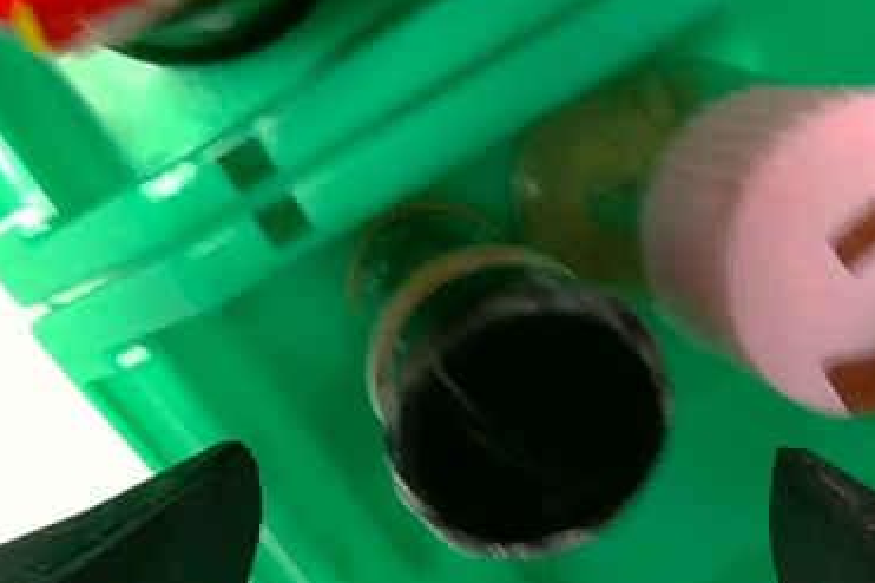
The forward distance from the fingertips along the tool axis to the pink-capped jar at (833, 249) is 1.3 cm.
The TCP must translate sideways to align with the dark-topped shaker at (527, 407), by 0.3 cm right.
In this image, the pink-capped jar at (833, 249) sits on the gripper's right.
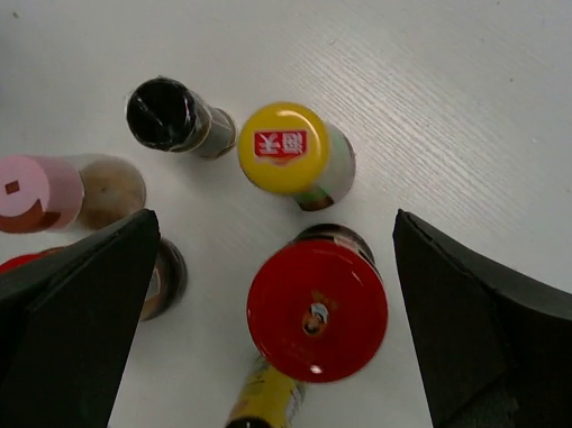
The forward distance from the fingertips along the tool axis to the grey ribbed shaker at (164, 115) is 9.8 cm.
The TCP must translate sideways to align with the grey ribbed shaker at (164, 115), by 6.7 cm left.
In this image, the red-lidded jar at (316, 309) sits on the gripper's right.
